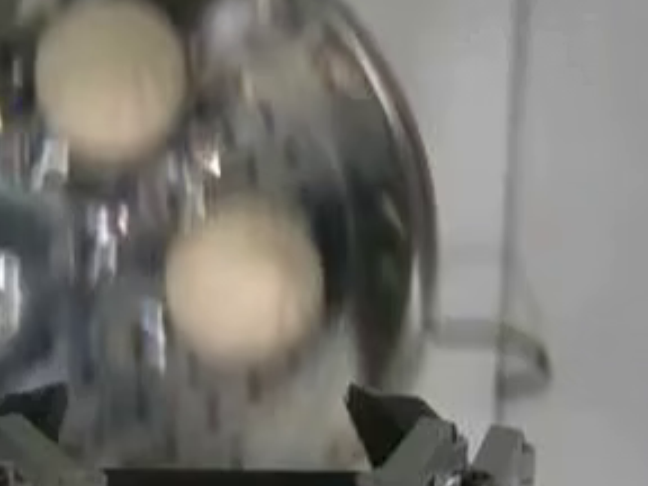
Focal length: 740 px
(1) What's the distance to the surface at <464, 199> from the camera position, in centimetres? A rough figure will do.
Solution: About 61 cm
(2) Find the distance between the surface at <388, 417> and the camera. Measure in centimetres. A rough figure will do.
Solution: About 20 cm
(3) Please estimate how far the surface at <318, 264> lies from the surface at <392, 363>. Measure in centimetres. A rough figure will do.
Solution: About 6 cm
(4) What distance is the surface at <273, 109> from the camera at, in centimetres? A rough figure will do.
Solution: About 40 cm
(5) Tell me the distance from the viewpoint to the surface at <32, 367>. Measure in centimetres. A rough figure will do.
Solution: About 33 cm
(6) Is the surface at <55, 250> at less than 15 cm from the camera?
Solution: No
